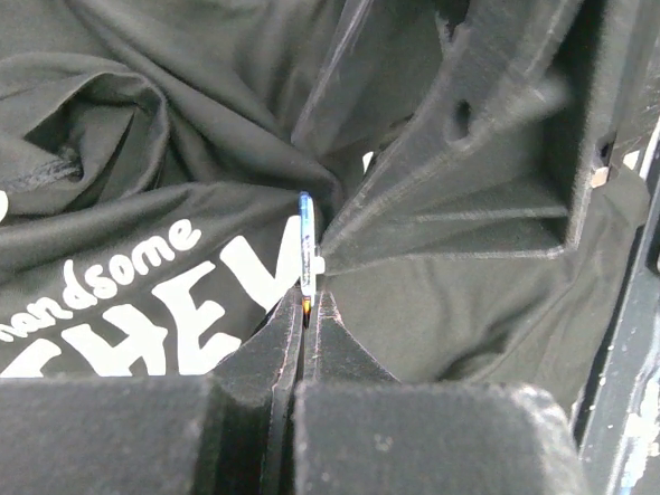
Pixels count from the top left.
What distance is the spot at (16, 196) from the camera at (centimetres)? 14.1
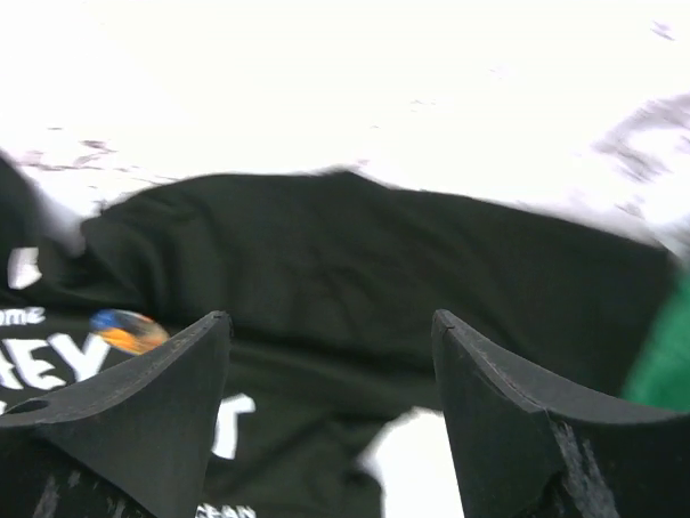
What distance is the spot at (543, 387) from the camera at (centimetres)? 8.1
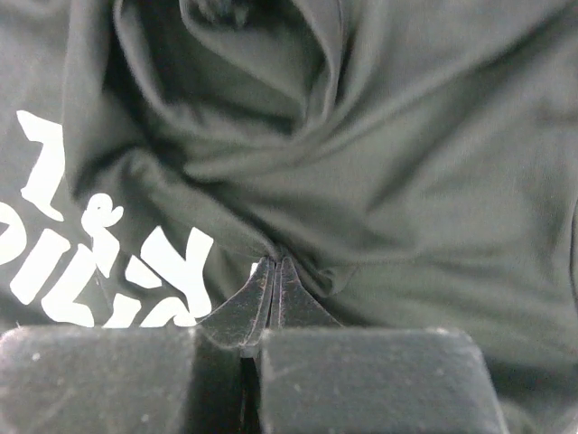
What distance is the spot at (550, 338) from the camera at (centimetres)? 14.6
